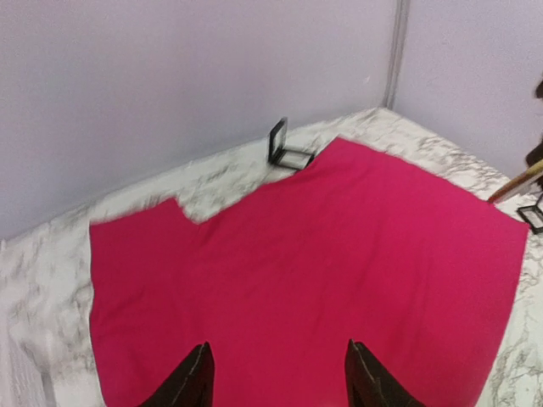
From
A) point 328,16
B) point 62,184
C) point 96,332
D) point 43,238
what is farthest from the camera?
point 328,16

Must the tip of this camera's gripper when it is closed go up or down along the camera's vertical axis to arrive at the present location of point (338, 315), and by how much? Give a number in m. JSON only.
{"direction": "down", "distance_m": 0.072}

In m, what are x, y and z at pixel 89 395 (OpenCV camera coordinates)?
(-0.212, 0.211, 0.228)

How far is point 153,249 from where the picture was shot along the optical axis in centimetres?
39.1

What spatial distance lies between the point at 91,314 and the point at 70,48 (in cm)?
40.9

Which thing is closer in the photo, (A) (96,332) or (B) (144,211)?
(A) (96,332)

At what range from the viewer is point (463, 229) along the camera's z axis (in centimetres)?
41.4

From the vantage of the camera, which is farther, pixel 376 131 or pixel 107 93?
pixel 376 131

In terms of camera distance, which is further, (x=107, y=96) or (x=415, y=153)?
(x=415, y=153)

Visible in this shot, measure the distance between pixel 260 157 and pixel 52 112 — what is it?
1.362ft

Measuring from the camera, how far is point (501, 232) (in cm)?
40.5

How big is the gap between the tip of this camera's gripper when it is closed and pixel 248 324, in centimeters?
23.3

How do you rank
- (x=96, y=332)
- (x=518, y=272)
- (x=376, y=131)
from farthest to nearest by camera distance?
1. (x=376, y=131)
2. (x=518, y=272)
3. (x=96, y=332)

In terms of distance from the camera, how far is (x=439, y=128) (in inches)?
28.71

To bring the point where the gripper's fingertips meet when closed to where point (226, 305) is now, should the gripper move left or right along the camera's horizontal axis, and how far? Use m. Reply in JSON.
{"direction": "left", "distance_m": 0.061}

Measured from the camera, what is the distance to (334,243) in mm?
401

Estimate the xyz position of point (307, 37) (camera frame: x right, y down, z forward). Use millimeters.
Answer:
(70, -388, 567)

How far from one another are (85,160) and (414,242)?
0.588 meters

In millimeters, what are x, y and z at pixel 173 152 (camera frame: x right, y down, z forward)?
(-212, -117, 556)

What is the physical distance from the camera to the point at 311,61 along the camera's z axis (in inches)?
24.07

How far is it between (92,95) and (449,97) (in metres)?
0.855

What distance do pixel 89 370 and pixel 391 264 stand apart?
1.355 ft

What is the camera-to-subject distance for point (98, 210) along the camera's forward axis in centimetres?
45.9

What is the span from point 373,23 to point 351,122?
0.294 meters

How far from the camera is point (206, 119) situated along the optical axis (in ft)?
1.829

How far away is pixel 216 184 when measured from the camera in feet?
1.677

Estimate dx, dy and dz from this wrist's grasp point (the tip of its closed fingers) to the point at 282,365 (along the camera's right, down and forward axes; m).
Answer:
(0.006, 0.113, 0.179)
